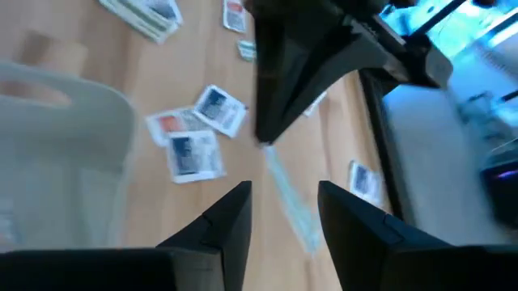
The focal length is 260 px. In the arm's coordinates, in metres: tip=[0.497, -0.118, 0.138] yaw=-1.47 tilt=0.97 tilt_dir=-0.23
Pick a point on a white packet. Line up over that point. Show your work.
White packet: pixel (220, 110)
Where the gripper would land: (203, 244)
Gap right in the picture ≈ 0.000 m
Gap up in the picture ≈ 0.137 m
Picture right, in the arm's axes = (cos(yaw), sin(yaw)) = (cos(-1.47), sin(-1.47)) = (0.101, -0.995)
Picture up, in the arm's axes = (-sin(yaw), cos(yaw)) = (0.995, 0.101)
Move = gap right · picture right + gap up · picture up = 0.000 · (0.101, -0.995) + 0.137 · (0.995, 0.101) = (0.136, 0.014) m
Goal = tip + move = (0.497, -0.118) + (0.136, 0.014) = (0.633, -0.104) m
Length of the move = √(0.136² + 0.014²) = 0.137 m
Lined up before moving (within 0.02 m)? 0.137 ≥ 0.02, so no
